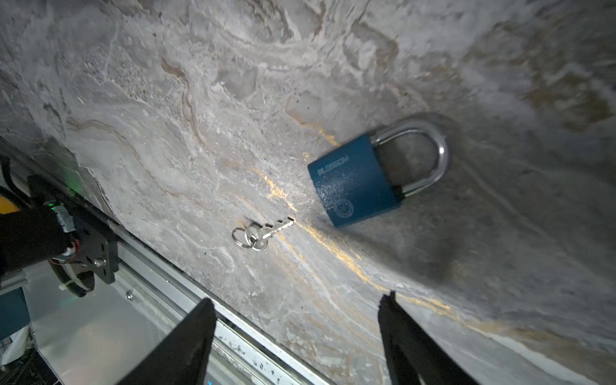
From the camera's viewpoint, on which side of the ringed key located at <263, 229> is the blue padlock located at <360, 180> not located: right or left? Format: JSON
Answer:
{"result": "left"}
Suppose you skip the blue padlock located at <360, 180> except when it is nearer the camera than the ringed key located at <263, 229>. Do you skip the blue padlock located at <360, 180>? Format: JSON
Answer:
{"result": "no"}
Which direction, right or left from the camera's perspective, does the blue padlock located at <360, 180> travel if someone pushes it directly toward the ringed key located at <263, 229>? Format: JSON
Answer:
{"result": "left"}
